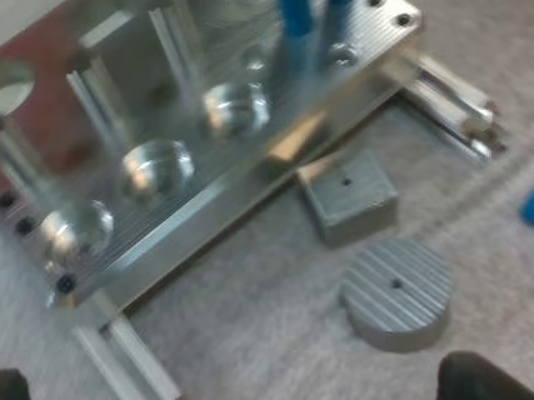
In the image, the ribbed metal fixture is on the right.
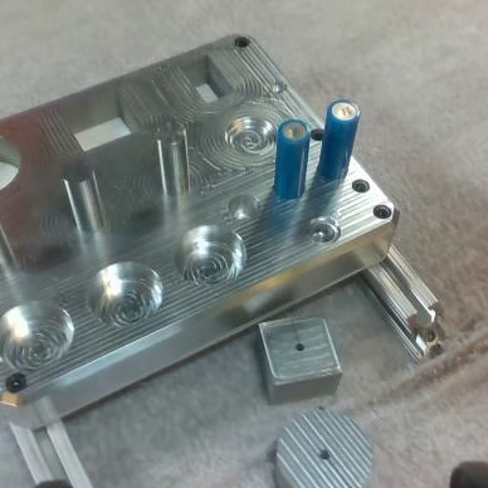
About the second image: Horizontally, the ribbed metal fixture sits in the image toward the right.
